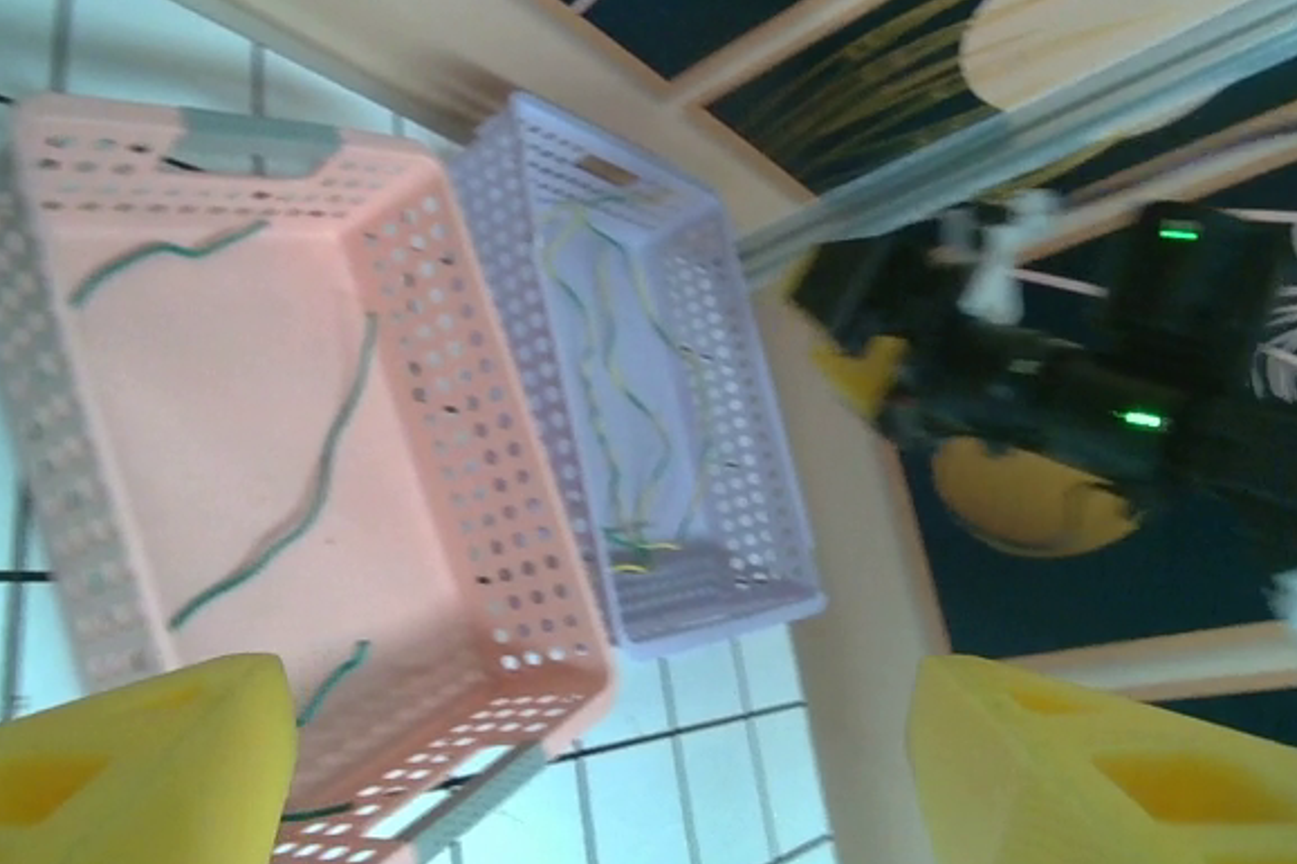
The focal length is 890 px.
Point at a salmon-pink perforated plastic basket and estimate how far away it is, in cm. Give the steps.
Pixel: (171, 400)
Edge pixels: (51, 550), (522, 395)
Size in pixels = sqrt((522 - 51)^2 + (550 - 395)^2) = 496 px
Actual size: about 21.1 cm
Distance = focal length * actual size / size in pixels = 890 * 21.1 / 496 = 37.9 cm
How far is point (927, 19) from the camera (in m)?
0.622
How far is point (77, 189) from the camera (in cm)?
34.7
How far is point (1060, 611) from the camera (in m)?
0.686
